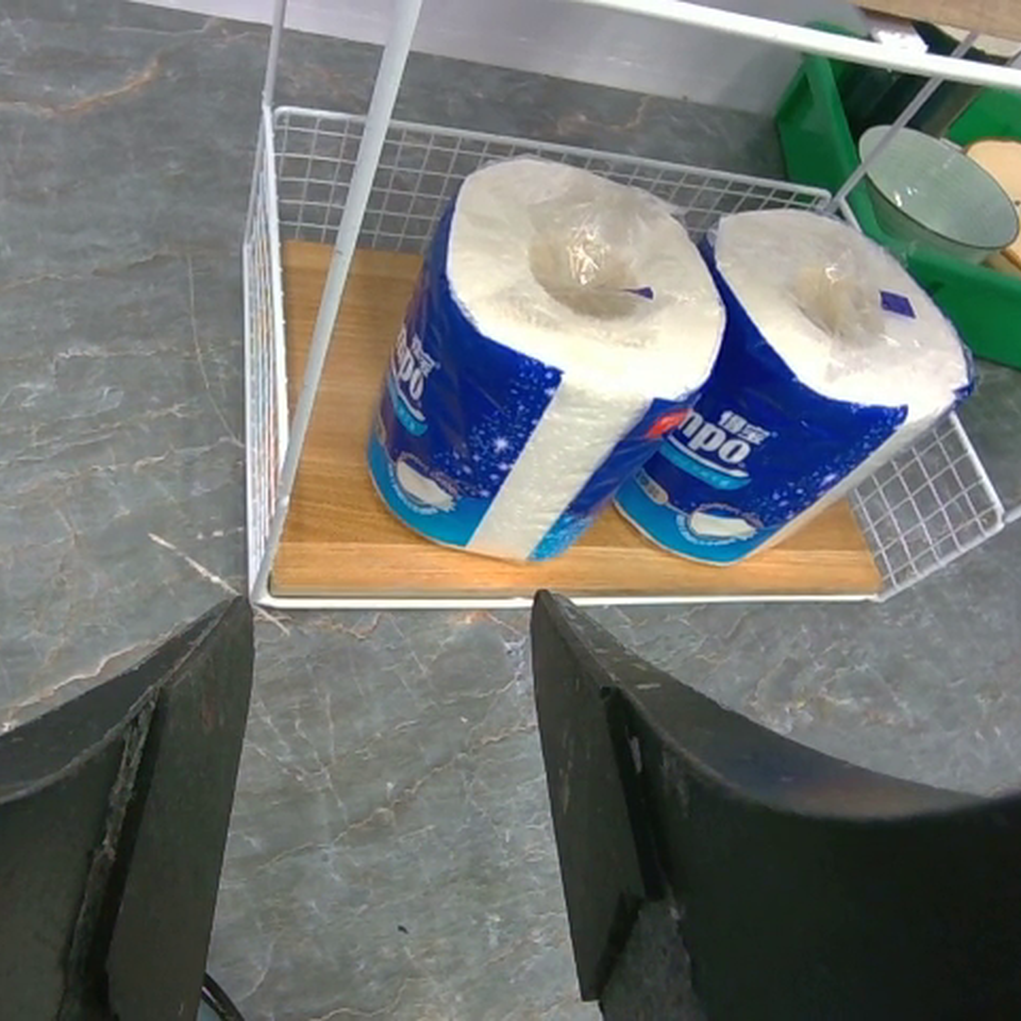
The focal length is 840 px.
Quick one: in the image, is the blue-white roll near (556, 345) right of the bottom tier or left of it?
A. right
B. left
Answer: A.
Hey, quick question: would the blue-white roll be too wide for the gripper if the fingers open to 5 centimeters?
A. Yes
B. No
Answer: A.
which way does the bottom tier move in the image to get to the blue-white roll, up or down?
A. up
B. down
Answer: A.
